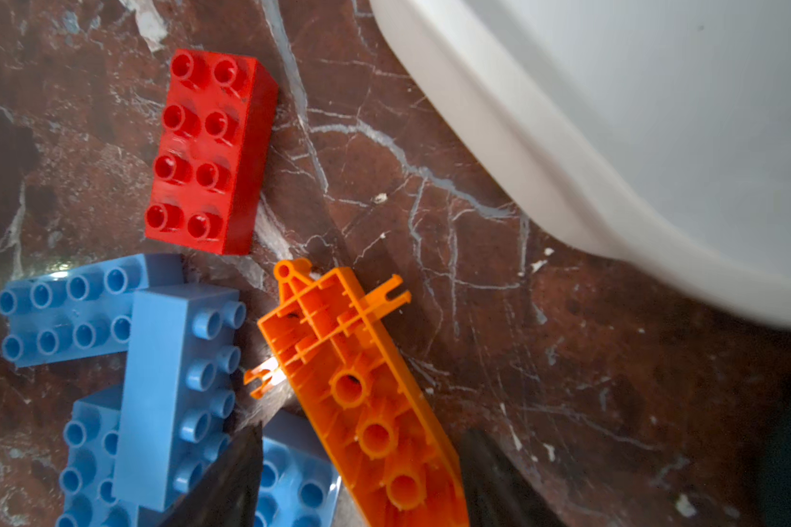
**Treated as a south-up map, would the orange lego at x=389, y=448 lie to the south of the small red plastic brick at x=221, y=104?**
no

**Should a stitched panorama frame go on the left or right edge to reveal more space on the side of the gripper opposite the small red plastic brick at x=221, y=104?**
right

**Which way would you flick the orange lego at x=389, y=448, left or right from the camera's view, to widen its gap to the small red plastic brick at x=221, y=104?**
right

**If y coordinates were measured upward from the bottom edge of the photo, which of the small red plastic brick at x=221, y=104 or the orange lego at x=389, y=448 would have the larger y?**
the small red plastic brick

